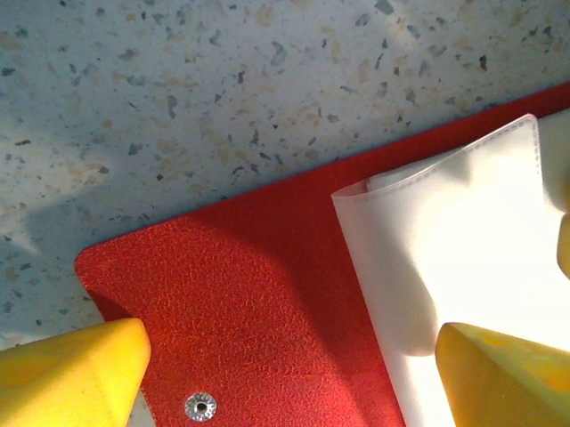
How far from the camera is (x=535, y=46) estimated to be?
0.087 meters

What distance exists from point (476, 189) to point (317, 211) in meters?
0.039

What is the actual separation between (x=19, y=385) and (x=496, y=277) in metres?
0.110

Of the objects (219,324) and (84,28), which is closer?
(84,28)

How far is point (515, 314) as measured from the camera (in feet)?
0.325

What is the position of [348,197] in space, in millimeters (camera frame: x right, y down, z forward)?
(15, -4, 83)

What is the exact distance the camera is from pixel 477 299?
94mm

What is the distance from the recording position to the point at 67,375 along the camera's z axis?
63mm

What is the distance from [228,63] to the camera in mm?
79

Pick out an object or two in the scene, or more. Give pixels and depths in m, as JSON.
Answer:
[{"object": "pale sleeve", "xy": [463, 240], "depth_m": 0.087}]

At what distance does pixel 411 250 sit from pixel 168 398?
7.9 cm

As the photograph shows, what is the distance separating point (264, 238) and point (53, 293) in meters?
0.056

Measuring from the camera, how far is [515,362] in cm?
6.8

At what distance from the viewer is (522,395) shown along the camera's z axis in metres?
0.061

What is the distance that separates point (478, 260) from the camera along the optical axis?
0.090m

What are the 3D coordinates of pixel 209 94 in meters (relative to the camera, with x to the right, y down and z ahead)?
(-0.018, -0.028, 0.081)
